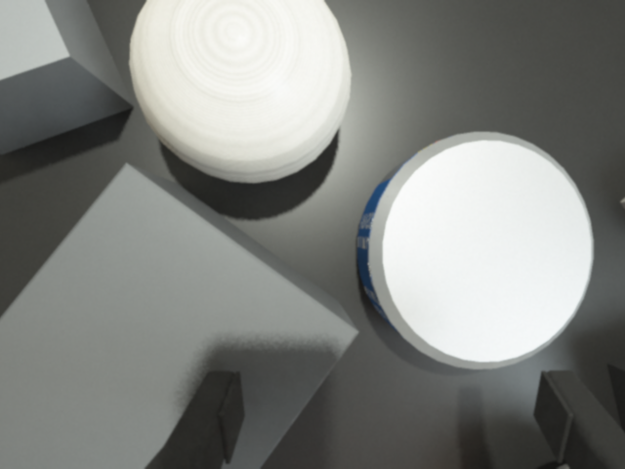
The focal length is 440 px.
to reach the cube located at (23, 71) the gripper should move how much each direction in its frame
A. left: 9.7 centimeters, down: 8.0 centimeters, forward: 3.0 centimeters
B. left: 9.7 centimeters, up: 8.0 centimeters, forward: 3.0 centimeters
C. right: 9.7 centimeters, up: 8.0 centimeters, forward: 3.0 centimeters
D. right: 9.7 centimeters, down: 8.0 centimeters, forward: 3.0 centimeters
Answer:
B. left: 9.7 centimeters, up: 8.0 centimeters, forward: 3.0 centimeters
vertical offset of point (492, 89) from the tool axis in the gripper's own frame?
A. up: 7.3 centimeters
B. down: 7.3 centimeters
Answer:
A. up: 7.3 centimeters
Please check if the fingers are aligned to point (275, 362) within 1.6 centimeters.
A. No
B. Yes
Answer:
A. No
How far is the ball located at (241, 82) displaced vertically from the end effector's aim, in the end effector frame?
A. down: 7.8 centimeters
B. up: 7.8 centimeters
Answer:
B. up: 7.8 centimeters
Are the gripper and the box located at (141, 340) aligned to within 4 centimeters?
A. Yes
B. No
Answer:
B. No
